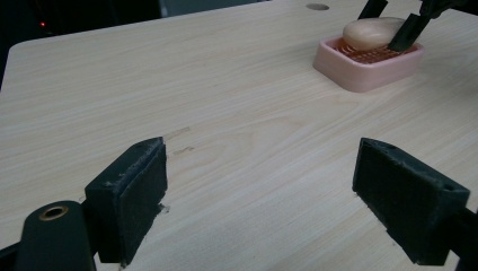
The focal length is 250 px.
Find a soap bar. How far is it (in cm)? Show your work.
Position in the image: (372, 31)
Opposite edges: (373, 19), (374, 48)
Size in pixels = √((374 − 373)² + (48 − 19)²) = 29 px
Physical size ≈ 3.6 cm
Distance = focal length × physical size / size in pixels = 250 × 3.6 / 29 = 31.0 cm
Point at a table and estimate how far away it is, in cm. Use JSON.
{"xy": [226, 113], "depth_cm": 26.4}
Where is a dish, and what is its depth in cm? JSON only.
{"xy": [361, 70], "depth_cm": 28.0}
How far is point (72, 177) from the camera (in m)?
0.202
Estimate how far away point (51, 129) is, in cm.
24.2
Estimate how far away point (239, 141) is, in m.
0.235
